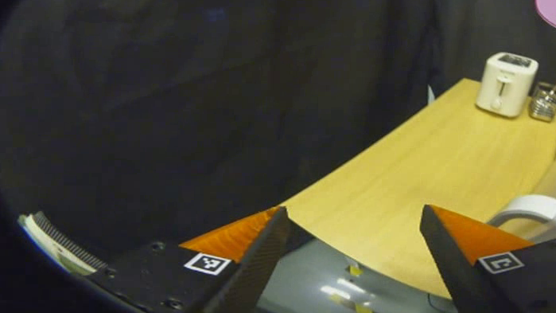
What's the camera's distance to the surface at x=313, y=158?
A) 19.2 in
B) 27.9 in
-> B
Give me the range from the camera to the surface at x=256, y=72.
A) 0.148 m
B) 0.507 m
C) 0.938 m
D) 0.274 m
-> B
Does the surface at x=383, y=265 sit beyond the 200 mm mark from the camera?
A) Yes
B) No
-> A
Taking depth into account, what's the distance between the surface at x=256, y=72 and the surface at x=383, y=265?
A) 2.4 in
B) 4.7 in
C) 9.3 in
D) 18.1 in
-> D
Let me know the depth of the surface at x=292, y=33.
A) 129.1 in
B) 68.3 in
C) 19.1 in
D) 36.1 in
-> C
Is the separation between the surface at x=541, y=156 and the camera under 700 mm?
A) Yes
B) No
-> A
